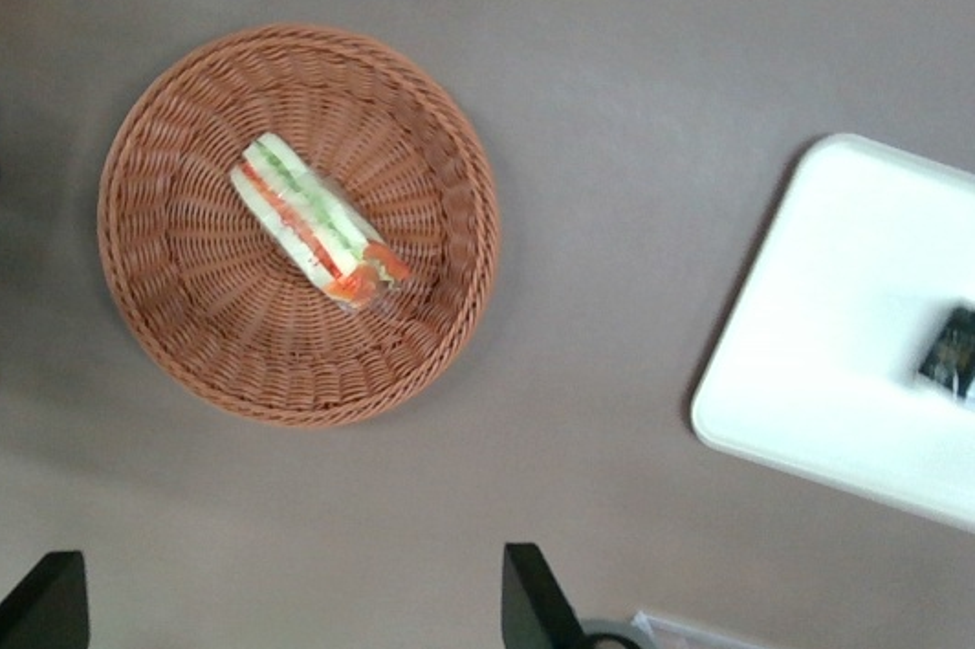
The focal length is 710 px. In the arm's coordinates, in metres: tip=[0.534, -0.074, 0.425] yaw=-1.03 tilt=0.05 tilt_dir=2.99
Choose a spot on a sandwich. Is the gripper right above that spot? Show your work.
Sandwich: pixel (317, 220)
Where the gripper would land: (392, 281)
Gap right in the picture ~ -0.047 m
Gap up in the picture ~ 0.052 m
Picture right, in the arm's axes = (cos(yaw), sin(yaw)) = (cos(-1.03), sin(-1.03)) = (0.515, -0.857)
Picture up, in the arm's axes = (-sin(yaw), cos(yaw)) = (0.857, 0.515)
Move = gap right * picture right + gap up * picture up = -0.047 * (0.515, -0.857) + 0.052 * (0.857, 0.515) = (0.020, 0.067) m
New position = tip + move = (0.534, -0.074) + (0.020, 0.067) = (0.554, -0.007) m
Distance to move = sqrt(0.020**2 + 0.067**2) = 0.070 m
Lined up (within 0.02 m)? 0.070 >= 0.02, so no
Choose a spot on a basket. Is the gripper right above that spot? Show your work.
Basket: pixel (189, 330)
Where the gripper would land: (392, 281)
Gap right in the picture ~ -0.163 m
Gap up in the picture ~ -0.040 m
Picture right, in the arm's axes = (cos(yaw), sin(yaw)) = (cos(-1.03), sin(-1.03)) = (0.515, -0.857)
Picture up, in the arm's axes = (-sin(yaw), cos(yaw)) = (0.857, 0.515)
Move = gap right * picture right + gap up * picture up = -0.163 * (0.515, -0.857) + (-0.040) * (0.857, 0.515) = (-0.118, 0.119) m
New position = tip + move = (0.534, -0.074) + (-0.118, 0.119) = (0.416, 0.045) m
Distance to move = sqrt((-0.118)**2 + 0.119**2) = 0.168 m
Lined up (within 0.02 m)? 0.168 >= 0.02, so no
